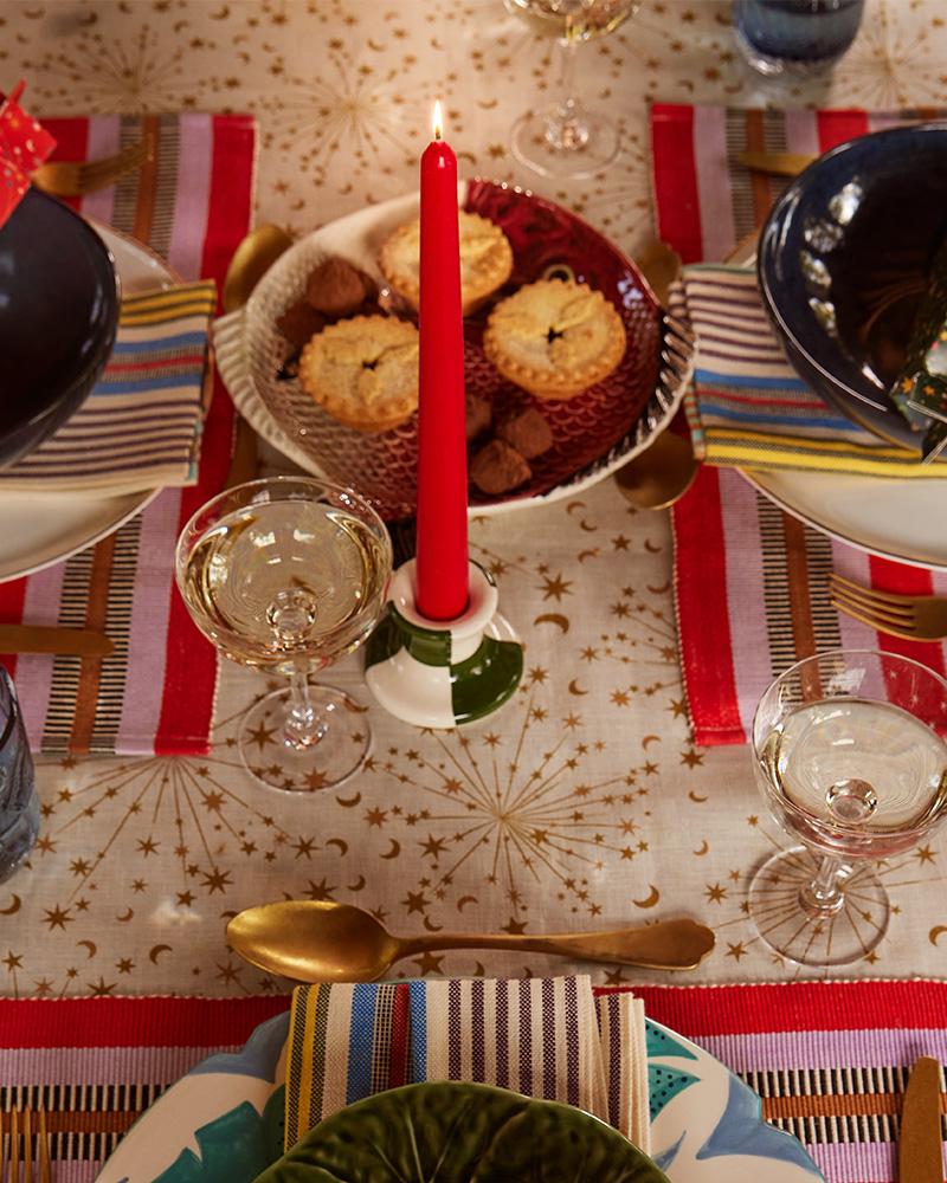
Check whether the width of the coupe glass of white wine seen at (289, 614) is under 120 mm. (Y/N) Y.
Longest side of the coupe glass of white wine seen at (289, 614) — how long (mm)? 140 mm.
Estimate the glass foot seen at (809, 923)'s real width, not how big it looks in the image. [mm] 62 mm.
